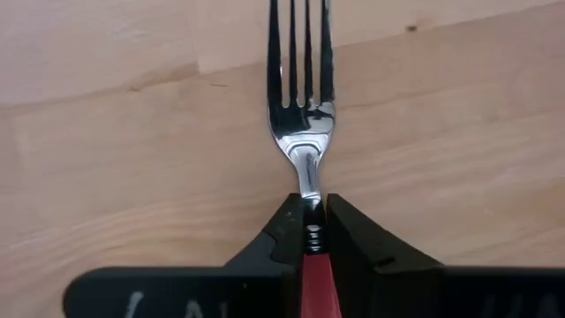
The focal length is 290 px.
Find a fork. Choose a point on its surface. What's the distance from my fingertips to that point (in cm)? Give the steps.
Where the fingertips would meet: pixel (311, 211), depth ~ 11.0 cm
Fork: pixel (301, 119), depth ~ 10.8 cm
Forward = object depth - fingertip depth = 10.8 - 11.0 = -0.2 cm
Right of the fingertips ~ -0.4 cm
Down from the fingertips ~ -3.5 cm
Distance = sqrt(forward**2 + right**2 + down**2) = sqrt((-0.2)**2 + (-0.4)**2 + (-3.5)**2) = 3.5 cm
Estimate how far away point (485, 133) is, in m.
0.121
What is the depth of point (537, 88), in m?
0.125
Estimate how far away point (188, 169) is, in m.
0.109
